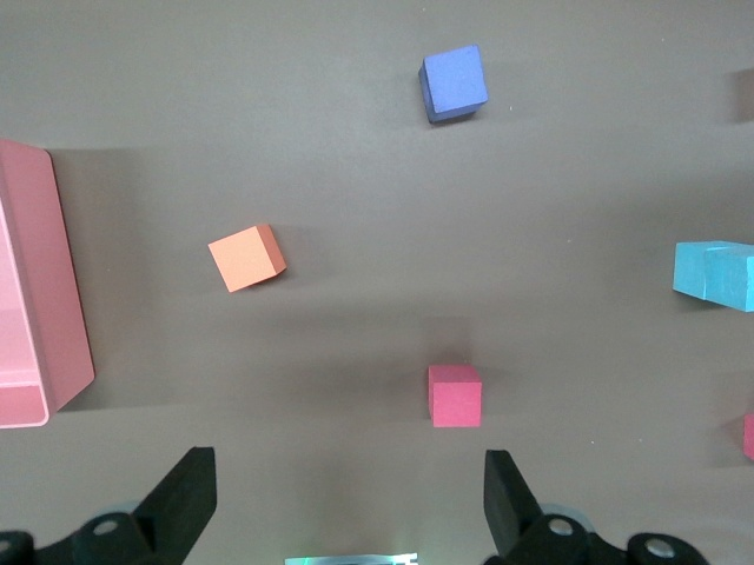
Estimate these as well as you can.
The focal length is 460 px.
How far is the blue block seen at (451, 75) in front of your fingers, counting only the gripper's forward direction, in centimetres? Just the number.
34
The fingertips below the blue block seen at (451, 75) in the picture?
yes
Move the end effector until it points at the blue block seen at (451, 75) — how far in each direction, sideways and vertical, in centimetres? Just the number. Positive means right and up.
(+8, +26)
